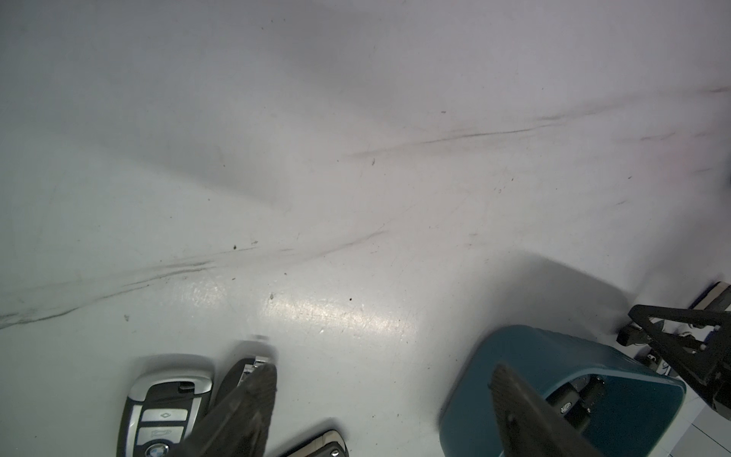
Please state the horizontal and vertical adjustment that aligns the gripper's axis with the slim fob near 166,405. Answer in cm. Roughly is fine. left by 12, down by 6
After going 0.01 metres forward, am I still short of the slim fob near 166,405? Yes
